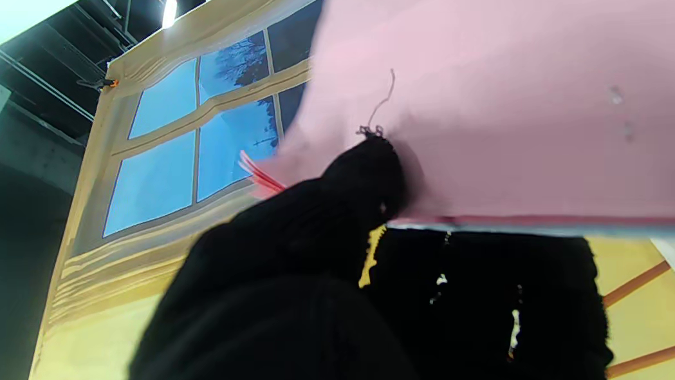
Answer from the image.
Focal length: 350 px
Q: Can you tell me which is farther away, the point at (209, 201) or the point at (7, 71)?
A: point at (7, 71)
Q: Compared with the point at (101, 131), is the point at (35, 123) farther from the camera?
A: yes
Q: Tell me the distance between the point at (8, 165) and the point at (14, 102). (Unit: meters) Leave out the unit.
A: 0.54
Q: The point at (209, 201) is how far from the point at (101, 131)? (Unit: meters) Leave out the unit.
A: 0.48
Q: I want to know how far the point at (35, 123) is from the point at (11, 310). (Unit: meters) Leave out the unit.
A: 1.28
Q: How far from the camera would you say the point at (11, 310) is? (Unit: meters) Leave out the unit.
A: 2.29
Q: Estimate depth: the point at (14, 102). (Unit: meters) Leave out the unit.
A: 2.51
